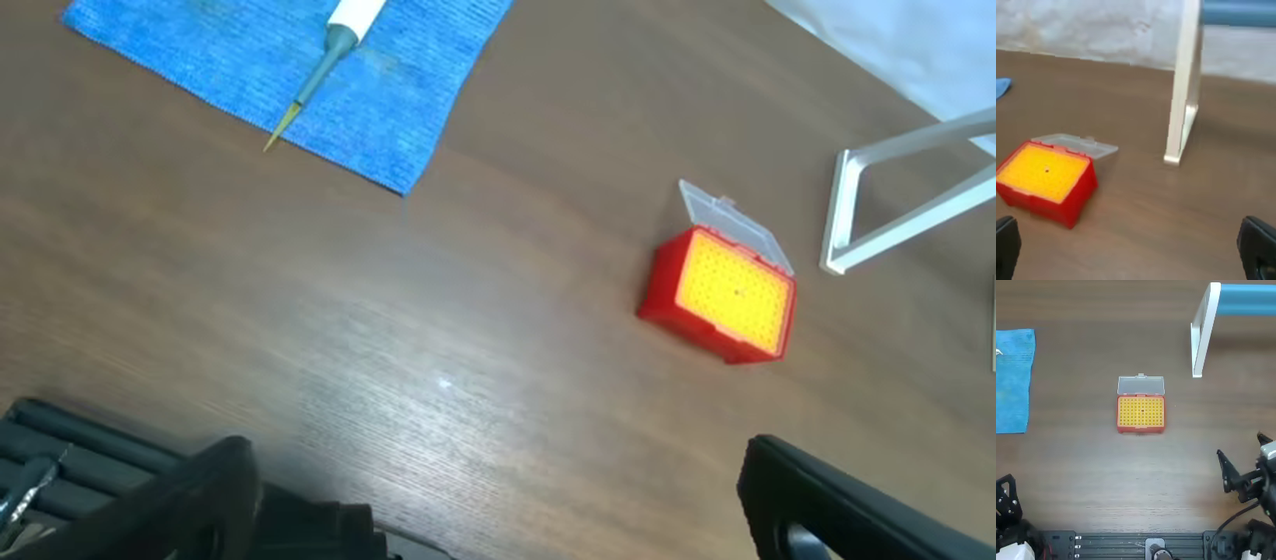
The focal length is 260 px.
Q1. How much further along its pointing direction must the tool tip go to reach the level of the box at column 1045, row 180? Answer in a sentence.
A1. The forward offset of the box at column 1045, row 180 from the gripper's fingertips along the approach axis is 20.6cm.

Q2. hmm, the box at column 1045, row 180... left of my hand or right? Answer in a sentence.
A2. In this image, the box at column 1045, row 180 sits on the gripper's left.

